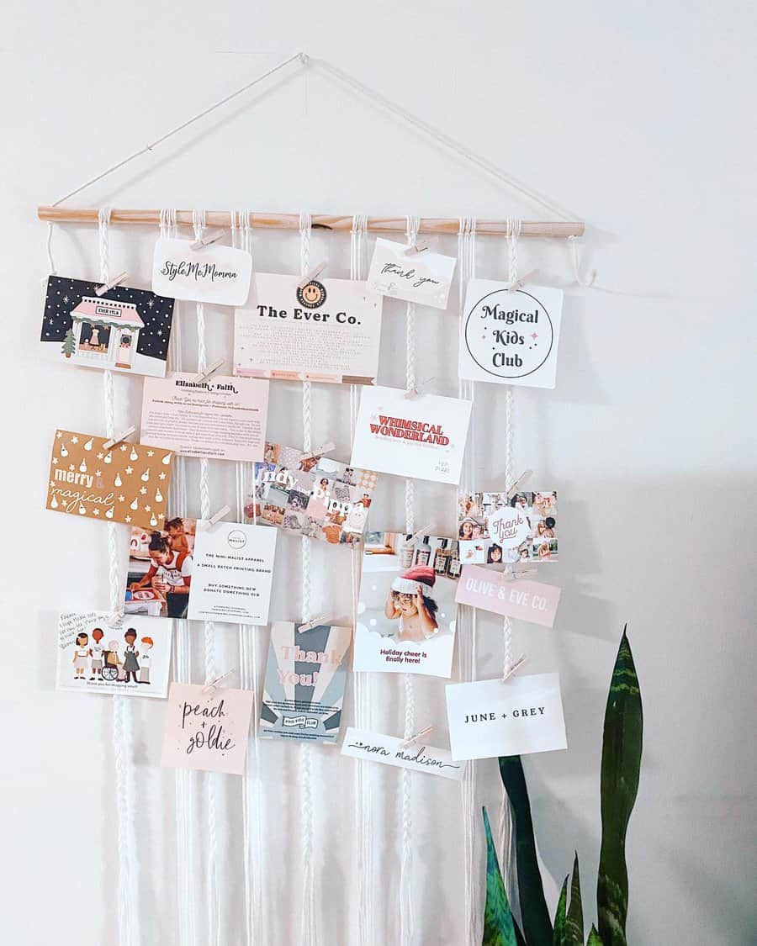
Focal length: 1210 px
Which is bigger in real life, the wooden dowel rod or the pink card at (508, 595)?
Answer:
The wooden dowel rod, at its longest.
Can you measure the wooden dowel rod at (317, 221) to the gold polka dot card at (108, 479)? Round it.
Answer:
That's roughly 32 cm.
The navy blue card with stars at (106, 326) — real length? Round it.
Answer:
Around 12 cm long.
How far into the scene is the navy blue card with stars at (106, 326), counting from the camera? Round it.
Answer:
Its depth is about 116 cm.
